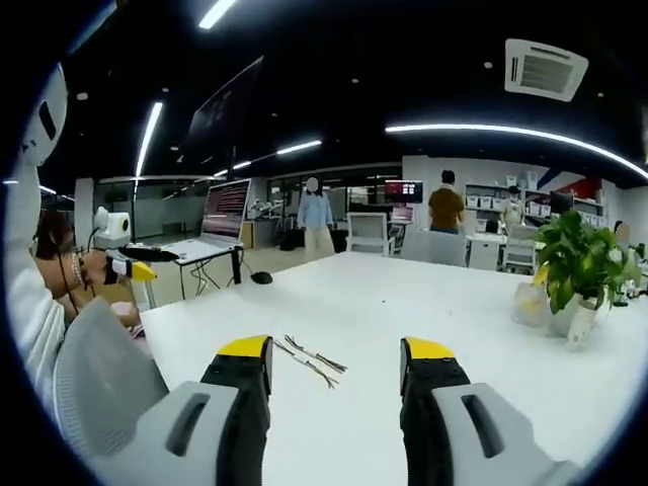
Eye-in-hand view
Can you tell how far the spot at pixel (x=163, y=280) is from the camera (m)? Approximately 2.659 m
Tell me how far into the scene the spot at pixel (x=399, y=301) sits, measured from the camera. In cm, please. Approximately 63.1 cm
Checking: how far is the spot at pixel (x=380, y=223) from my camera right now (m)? Approximately 2.325 m
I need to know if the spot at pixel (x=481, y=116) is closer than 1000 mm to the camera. No
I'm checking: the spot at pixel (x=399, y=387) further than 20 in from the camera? No
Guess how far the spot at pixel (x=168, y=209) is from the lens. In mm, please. Approximately 4313 mm
